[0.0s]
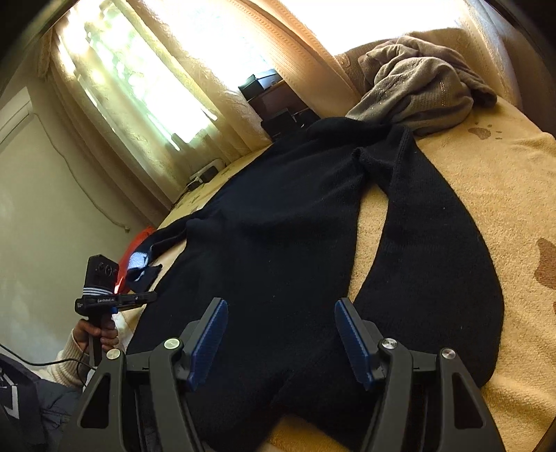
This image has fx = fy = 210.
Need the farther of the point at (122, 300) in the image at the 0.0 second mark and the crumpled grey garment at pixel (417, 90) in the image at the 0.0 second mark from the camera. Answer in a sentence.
Of the point at (122, 300) in the image at the 0.0 second mark and the crumpled grey garment at pixel (417, 90) in the image at the 0.0 second mark, the more remote from the camera is the point at (122, 300) in the image at the 0.0 second mark.

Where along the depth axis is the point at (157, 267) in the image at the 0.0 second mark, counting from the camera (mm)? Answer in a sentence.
The point at (157, 267) in the image at the 0.0 second mark is at a depth of 423 mm.

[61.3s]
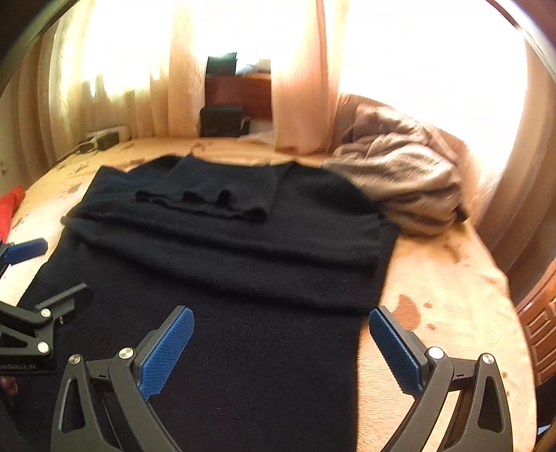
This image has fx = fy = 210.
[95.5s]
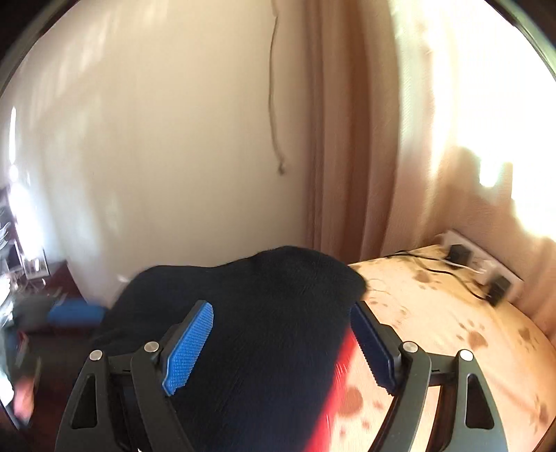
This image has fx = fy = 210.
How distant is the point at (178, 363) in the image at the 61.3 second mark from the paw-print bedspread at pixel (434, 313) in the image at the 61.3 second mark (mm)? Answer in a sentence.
distance from the paw-print bedspread at pixel (434, 313) in the image at the 61.3 second mark to the point at (178, 363) in the image at the 61.3 second mark is roughly 235 mm

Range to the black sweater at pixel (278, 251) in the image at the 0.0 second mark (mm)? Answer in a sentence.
Relative to the camera, the black sweater at pixel (278, 251) in the image at the 0.0 second mark sits at a depth of 223 mm.

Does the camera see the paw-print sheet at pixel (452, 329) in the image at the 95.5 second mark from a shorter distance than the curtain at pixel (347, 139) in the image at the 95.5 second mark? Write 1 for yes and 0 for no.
1

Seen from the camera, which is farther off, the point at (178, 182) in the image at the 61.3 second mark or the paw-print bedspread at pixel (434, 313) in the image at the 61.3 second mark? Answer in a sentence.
Of the pair the point at (178, 182) in the image at the 61.3 second mark and the paw-print bedspread at pixel (434, 313) in the image at the 61.3 second mark, the one farther out is the point at (178, 182) in the image at the 61.3 second mark.

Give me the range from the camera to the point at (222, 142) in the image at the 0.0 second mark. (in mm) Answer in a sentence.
Along the camera's viewing axis, the point at (222, 142) in the image at the 0.0 second mark is 693 mm out.

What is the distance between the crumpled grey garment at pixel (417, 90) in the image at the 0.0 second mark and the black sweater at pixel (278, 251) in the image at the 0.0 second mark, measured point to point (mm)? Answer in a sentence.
From the crumpled grey garment at pixel (417, 90) in the image at the 0.0 second mark to the black sweater at pixel (278, 251) in the image at the 0.0 second mark it is 296 mm.

